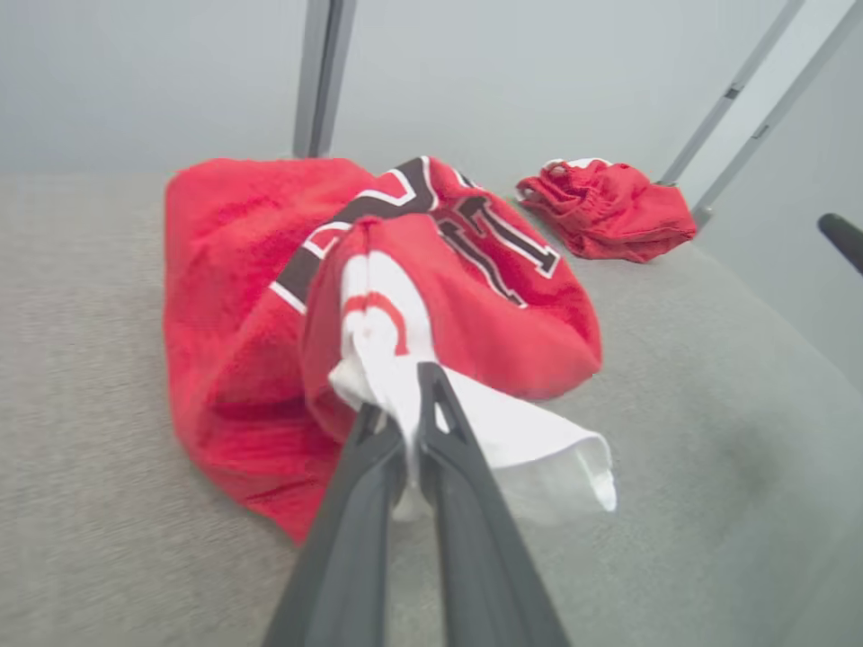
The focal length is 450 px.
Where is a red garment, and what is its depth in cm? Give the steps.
Pixel: (618, 217)
Edge pixels: (522, 202), (691, 217)
Size in the image = sqrt((691 - 522)^2 + (217 - 202)^2) = 170 px
Actual size: about 16.5 cm
Depth = focal length * actual size / size in the image = 450 * 16.5 / 170 = 43.7 cm
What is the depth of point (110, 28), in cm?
45.8
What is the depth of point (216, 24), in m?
0.504
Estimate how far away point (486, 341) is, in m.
0.141
